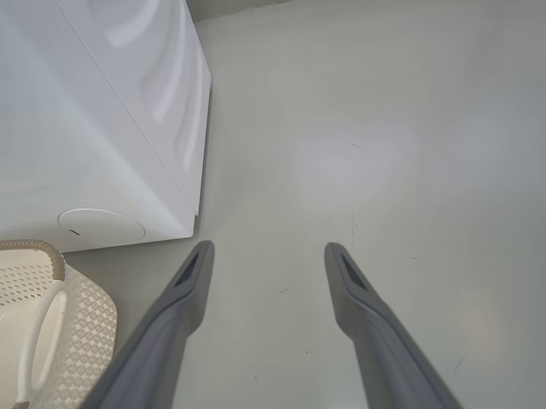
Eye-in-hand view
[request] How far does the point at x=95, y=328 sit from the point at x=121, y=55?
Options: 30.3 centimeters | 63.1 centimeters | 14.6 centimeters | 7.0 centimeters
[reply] 30.3 centimeters
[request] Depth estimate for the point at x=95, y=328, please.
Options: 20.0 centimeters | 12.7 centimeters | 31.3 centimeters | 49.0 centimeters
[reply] 31.3 centimeters
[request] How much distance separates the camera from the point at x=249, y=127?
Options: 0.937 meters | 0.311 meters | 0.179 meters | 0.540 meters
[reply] 0.540 meters
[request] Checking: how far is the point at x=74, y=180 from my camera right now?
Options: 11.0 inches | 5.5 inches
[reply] 11.0 inches
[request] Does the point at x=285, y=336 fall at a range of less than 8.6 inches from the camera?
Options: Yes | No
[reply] No
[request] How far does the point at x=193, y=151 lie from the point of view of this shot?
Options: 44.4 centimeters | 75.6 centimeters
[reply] 44.4 centimeters
